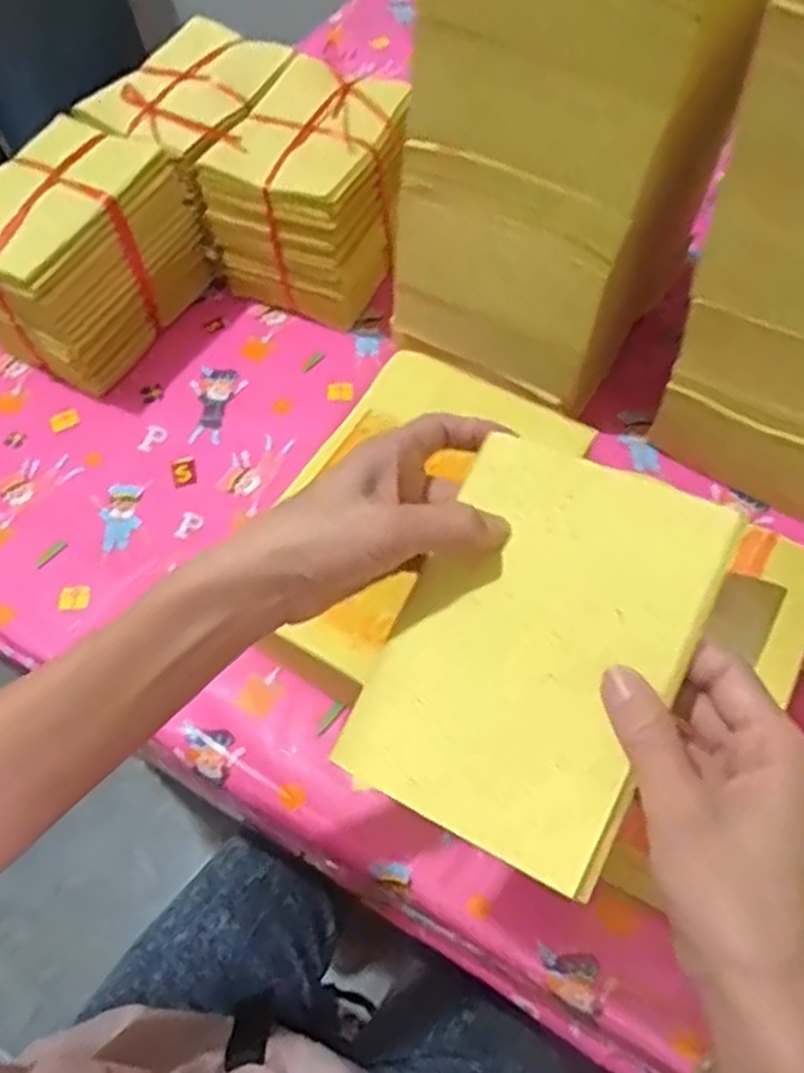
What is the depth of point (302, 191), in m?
0.632
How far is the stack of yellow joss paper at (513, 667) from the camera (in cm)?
33.4
